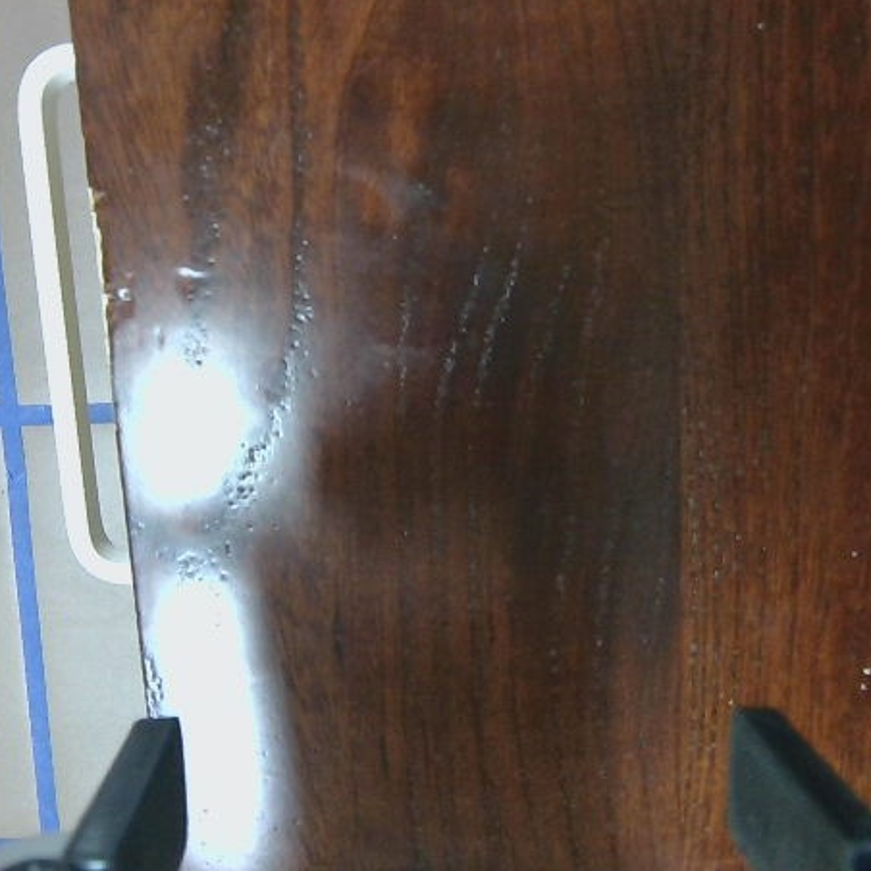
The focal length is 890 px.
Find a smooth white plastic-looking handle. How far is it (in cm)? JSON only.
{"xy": [52, 70], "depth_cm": 26.4}
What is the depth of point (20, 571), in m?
0.462
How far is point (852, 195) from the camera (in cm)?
21.8
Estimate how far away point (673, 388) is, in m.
0.226
